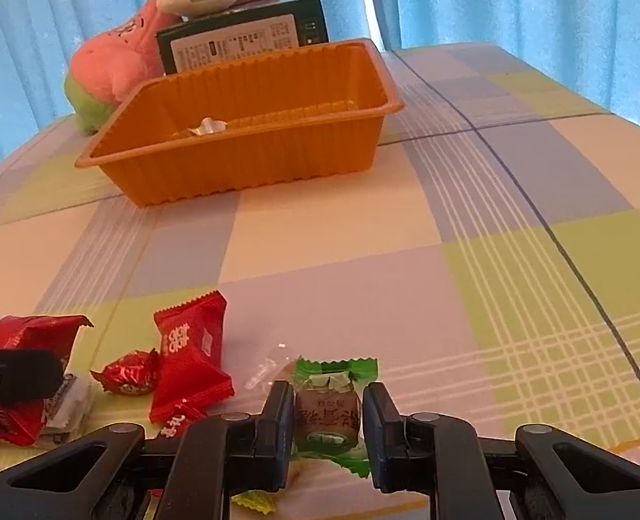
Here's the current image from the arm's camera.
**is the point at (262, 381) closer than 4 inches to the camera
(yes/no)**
No

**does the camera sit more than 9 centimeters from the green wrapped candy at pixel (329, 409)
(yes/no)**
Yes

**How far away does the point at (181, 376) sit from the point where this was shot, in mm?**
236 millimeters

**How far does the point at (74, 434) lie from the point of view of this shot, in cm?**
22.8 centimeters

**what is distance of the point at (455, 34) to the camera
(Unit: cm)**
84.9 centimeters

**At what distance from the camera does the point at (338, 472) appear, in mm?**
200 millimeters

